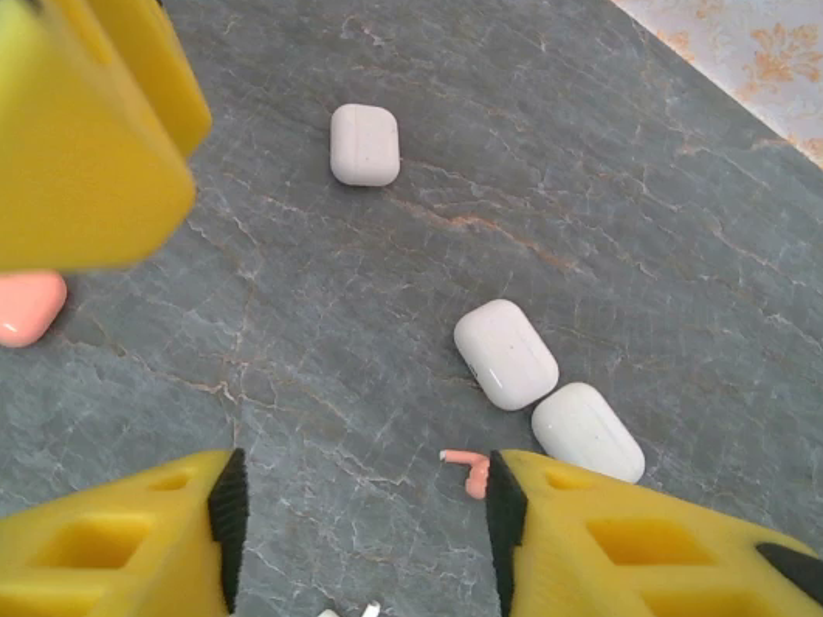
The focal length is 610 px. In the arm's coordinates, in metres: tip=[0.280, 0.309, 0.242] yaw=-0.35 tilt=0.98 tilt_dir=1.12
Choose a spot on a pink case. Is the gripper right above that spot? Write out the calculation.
Pink case: at (10, 309)
Going straight down, the gripper lands at: (299, 559)
Offset right in the picture ≈ -0.152 m
Offset up in the picture ≈ 0.111 m
Picture right, in the arm's axes = (cos(yaw), sin(yaw)) = (cos(-0.35), sin(-0.35)) = (0.939, -0.343)
Picture up, in the arm's axes = (-sin(yaw), cos(yaw)) = (0.343, 0.939)
Move = offset right * picture right + offset up * picture up = -0.152 * (0.939, -0.343) + 0.111 * (0.343, 0.939) = (-0.105, 0.156) m
Target = tip + move = (0.280, 0.309) + (-0.105, 0.156) = (0.175, 0.465) m
Distance to move = sqrt((-0.105)^2 + 0.156^2) = 0.188 m
Lined up (within 0.02 m)? 0.188 >= 0.02, so no
